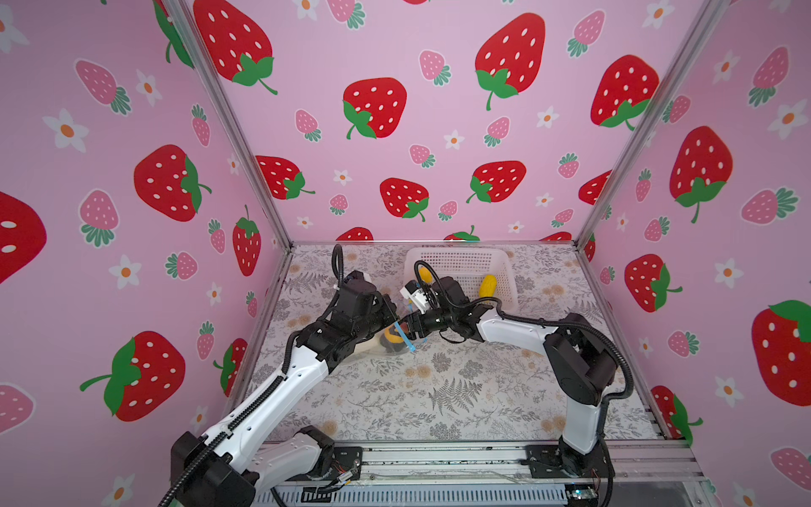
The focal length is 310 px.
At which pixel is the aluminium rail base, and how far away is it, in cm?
(640, 474), 74.0 cm
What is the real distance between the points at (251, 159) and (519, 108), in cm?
83.0
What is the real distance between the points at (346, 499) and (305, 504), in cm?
9.8
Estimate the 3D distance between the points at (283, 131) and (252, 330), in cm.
65.0
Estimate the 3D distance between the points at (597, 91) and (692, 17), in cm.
22.1
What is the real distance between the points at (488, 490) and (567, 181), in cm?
96.1
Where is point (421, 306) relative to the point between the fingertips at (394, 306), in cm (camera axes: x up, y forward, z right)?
-0.2, 2.0, 6.8
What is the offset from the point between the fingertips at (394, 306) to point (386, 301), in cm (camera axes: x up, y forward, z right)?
2.4, -10.9, -1.0
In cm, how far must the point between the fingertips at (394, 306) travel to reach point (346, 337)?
24.7
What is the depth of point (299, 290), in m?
1.101
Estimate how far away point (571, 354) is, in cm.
50.4
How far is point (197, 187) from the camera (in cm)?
77.8
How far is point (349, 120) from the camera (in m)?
0.910
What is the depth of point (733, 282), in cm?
66.1
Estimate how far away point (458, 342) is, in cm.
79.3
